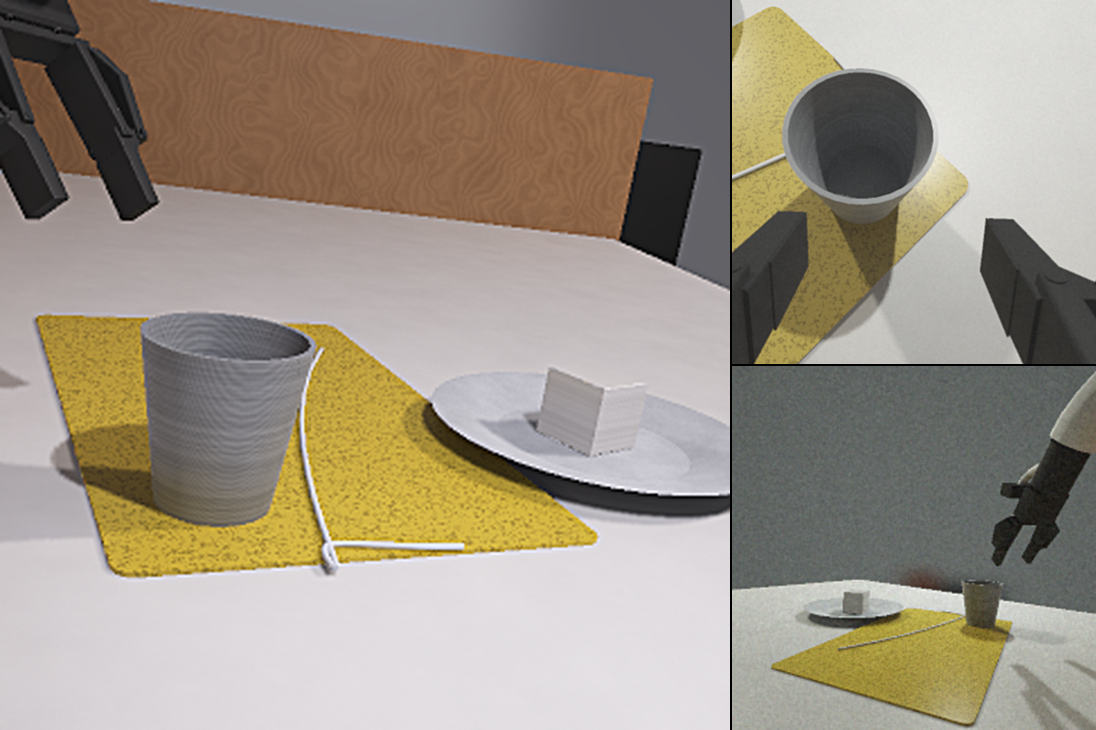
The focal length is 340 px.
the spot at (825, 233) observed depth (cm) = 25.9
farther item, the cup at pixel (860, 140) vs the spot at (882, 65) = spot at (882, 65)
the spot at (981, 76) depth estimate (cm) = 33.9
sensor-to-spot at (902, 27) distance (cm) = 34.9
